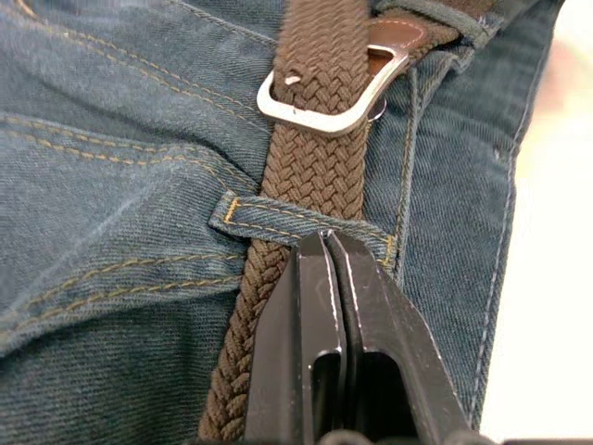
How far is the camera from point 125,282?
0.079 m

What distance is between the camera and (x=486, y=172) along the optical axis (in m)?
0.119

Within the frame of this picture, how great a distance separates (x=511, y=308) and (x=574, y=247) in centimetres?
3.1

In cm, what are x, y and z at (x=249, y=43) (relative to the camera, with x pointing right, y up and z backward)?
(-1.6, 6.2, -12.5)

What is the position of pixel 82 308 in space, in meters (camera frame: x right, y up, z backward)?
(-0.043, -0.018, -0.073)

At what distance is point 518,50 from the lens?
147 millimetres

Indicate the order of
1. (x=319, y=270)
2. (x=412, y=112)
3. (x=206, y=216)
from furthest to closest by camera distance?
1. (x=412, y=112)
2. (x=206, y=216)
3. (x=319, y=270)

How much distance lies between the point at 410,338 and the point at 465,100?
102 millimetres

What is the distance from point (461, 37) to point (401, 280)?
3.88 inches

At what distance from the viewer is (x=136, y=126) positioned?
10.8 centimetres

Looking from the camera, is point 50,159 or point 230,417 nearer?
point 230,417

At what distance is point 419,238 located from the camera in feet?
0.350

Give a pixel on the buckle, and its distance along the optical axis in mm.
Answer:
[326, 122], 106 mm

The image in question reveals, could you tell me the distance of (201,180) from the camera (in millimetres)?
100

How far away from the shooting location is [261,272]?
0.292 feet

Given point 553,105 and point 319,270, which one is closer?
point 319,270

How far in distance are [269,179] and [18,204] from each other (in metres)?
0.066

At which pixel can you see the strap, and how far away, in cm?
[310, 177], 10.4 cm

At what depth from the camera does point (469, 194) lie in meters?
0.115
